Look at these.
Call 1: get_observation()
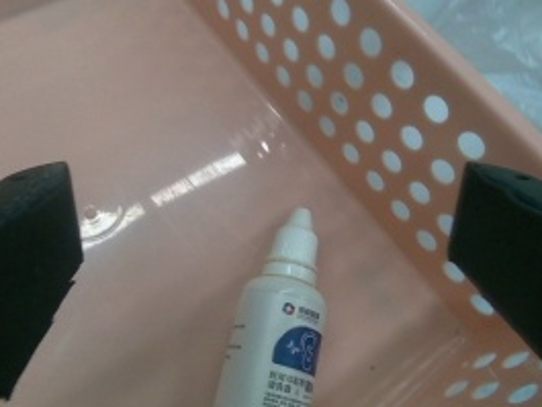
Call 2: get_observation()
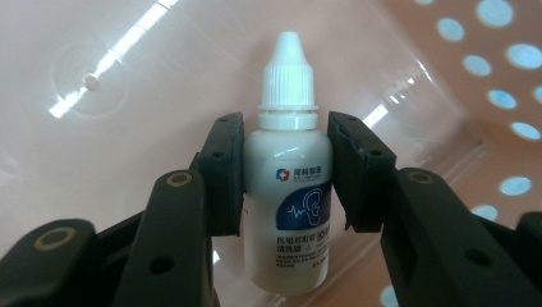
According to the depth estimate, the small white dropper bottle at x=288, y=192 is 82 millimeters from the camera.
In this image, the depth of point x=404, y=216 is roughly 63 millimeters.
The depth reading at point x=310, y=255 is 89 millimeters.
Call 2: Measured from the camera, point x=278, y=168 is 80 millimeters away.
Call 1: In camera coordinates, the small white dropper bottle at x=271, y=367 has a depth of 137 millimeters.
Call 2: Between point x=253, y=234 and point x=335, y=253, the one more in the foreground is point x=253, y=234.
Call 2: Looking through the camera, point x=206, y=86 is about 105 millimeters away.
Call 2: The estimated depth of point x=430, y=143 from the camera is 116 millimeters.
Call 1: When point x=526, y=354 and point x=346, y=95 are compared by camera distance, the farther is point x=346, y=95.
